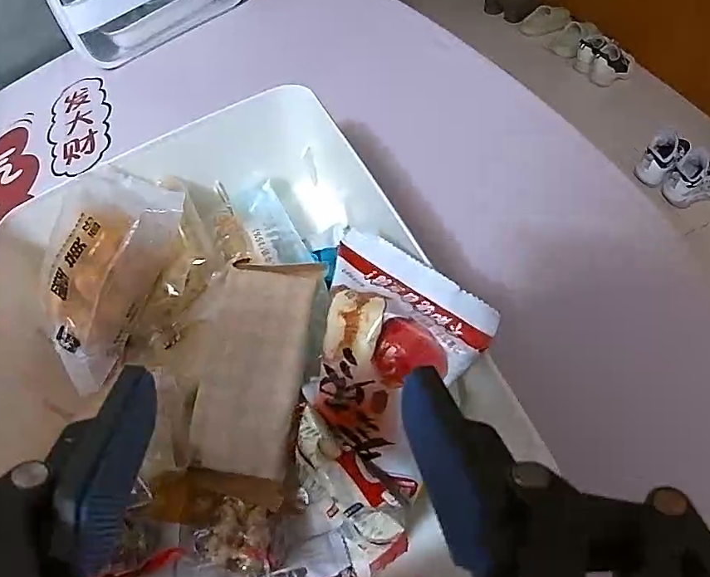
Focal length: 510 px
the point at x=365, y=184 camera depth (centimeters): 27
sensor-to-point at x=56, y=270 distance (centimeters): 26
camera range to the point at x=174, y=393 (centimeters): 26
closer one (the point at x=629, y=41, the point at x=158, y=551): point at x=158, y=551
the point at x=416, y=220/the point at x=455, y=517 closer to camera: point at x=455, y=517
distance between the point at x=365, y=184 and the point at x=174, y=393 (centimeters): 15
